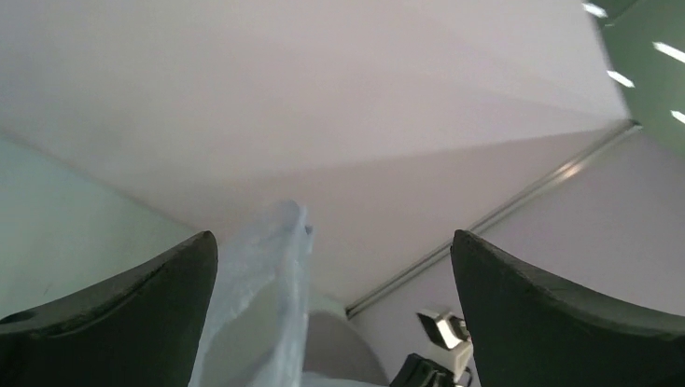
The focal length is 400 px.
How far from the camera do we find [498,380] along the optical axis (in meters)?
0.108

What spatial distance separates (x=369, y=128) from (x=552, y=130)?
0.466 metres

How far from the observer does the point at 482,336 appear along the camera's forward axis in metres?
0.120

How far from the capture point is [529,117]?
930 mm

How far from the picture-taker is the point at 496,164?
100.8 cm

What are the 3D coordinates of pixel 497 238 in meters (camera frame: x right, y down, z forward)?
(0.425, 0.123, 1.099)

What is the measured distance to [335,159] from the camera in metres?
0.897

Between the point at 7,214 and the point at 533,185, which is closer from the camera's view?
the point at 7,214

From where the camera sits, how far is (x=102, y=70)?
674 mm

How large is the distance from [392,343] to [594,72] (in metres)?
0.861

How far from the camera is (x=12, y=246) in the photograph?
611 millimetres

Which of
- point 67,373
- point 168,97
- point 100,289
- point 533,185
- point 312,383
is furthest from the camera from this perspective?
point 533,185

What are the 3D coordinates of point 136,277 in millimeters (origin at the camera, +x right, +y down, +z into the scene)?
(-51, 21, 98)

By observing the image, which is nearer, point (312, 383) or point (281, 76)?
point (312, 383)

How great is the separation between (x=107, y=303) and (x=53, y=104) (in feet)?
2.580

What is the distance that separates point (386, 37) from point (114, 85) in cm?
49.4

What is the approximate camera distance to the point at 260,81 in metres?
0.744
